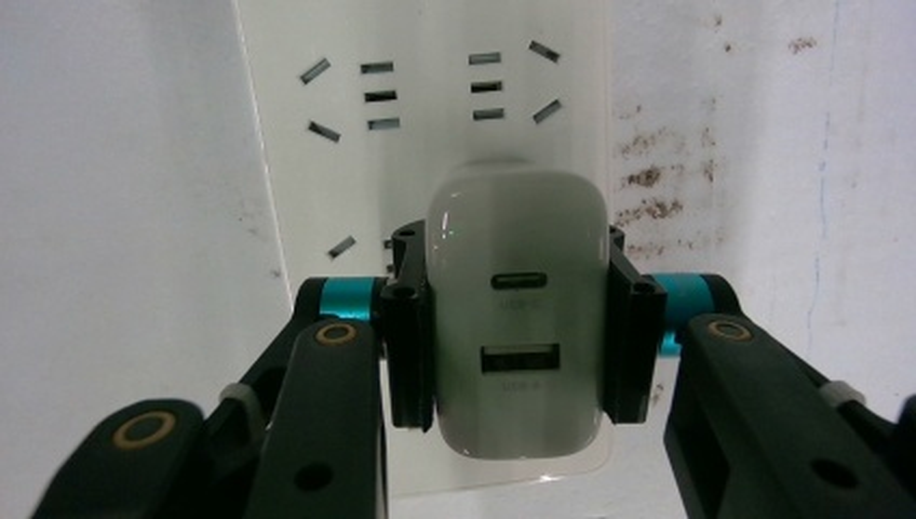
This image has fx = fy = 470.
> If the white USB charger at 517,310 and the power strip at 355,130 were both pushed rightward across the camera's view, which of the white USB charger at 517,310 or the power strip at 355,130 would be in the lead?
the white USB charger
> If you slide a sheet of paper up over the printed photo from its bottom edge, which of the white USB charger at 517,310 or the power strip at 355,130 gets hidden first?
the white USB charger
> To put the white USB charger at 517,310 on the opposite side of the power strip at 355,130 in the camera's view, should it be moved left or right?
left
